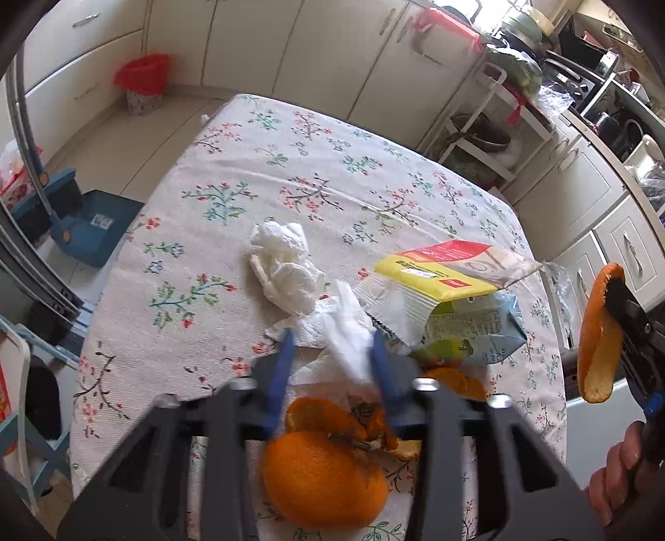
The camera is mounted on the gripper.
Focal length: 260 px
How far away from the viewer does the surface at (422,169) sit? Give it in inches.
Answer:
about 12.2in
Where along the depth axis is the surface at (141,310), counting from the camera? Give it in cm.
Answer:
about 11.8cm
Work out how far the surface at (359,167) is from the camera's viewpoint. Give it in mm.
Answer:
about 258mm
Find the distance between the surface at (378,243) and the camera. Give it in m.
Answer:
about 0.211m
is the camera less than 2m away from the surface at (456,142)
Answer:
yes
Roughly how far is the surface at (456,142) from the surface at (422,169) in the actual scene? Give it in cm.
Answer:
about 70.6cm
